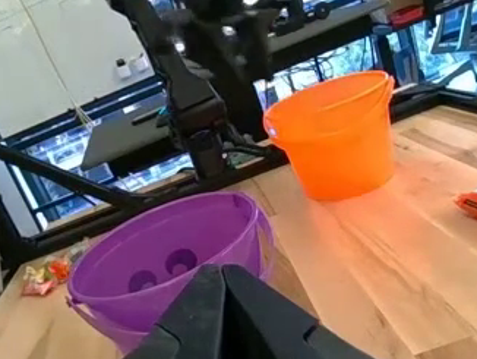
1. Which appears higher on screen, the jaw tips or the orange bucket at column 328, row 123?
The orange bucket at column 328, row 123
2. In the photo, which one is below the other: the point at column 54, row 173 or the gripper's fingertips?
The gripper's fingertips
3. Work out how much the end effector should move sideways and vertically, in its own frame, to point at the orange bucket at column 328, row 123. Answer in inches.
Right 5.6 inches / down 1.7 inches
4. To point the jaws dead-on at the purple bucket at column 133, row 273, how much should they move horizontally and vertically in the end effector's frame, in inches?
Left 2.2 inches / down 5.6 inches
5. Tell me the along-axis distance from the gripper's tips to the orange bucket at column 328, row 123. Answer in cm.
~41.8 centimetres
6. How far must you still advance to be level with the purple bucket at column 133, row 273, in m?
~0.264 metres
